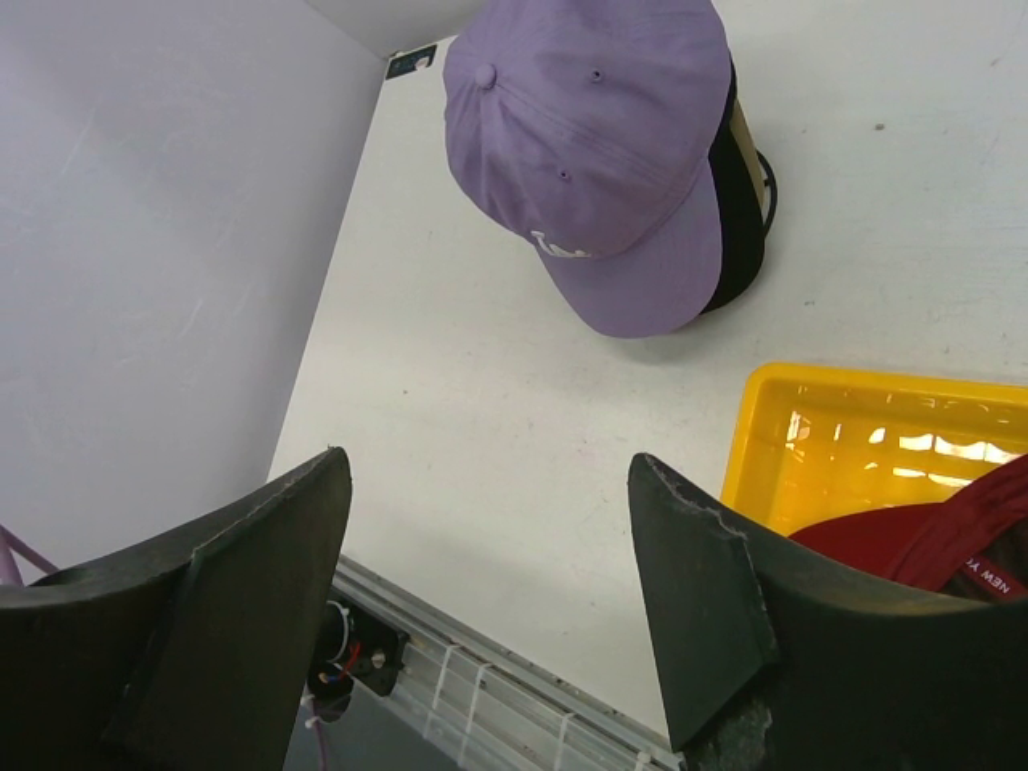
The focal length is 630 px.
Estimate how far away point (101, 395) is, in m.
0.783
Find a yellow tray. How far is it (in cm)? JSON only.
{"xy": [832, 442], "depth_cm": 43.9}
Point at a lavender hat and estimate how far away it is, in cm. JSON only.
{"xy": [587, 103], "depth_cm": 35.6}
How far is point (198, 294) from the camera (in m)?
0.848
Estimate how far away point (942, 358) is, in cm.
40.8
